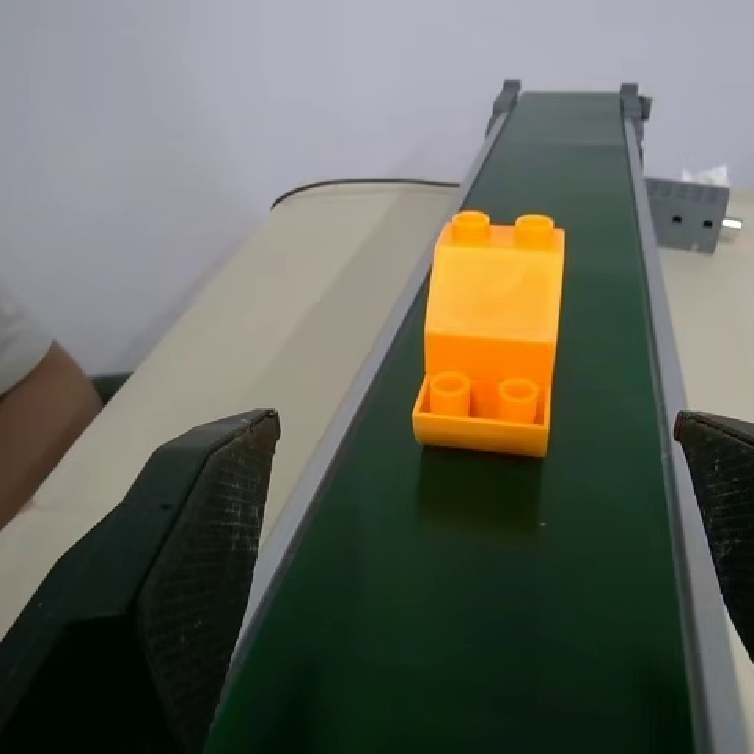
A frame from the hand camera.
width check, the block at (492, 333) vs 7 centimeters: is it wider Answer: no
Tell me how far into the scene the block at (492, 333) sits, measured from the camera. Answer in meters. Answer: The depth is 0.140 meters.
